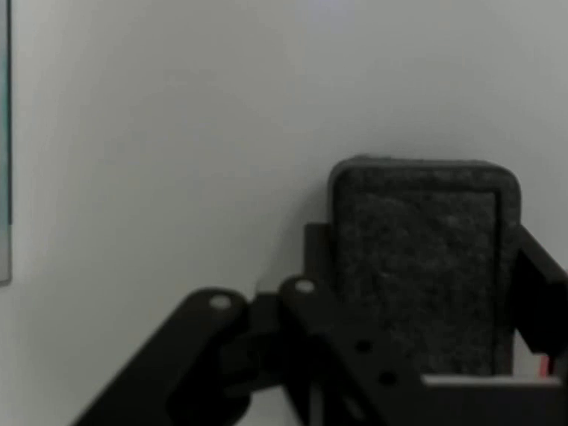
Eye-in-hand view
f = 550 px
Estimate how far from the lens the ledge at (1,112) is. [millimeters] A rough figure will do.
254
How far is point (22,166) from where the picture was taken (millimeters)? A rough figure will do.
260
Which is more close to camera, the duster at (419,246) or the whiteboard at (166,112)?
duster
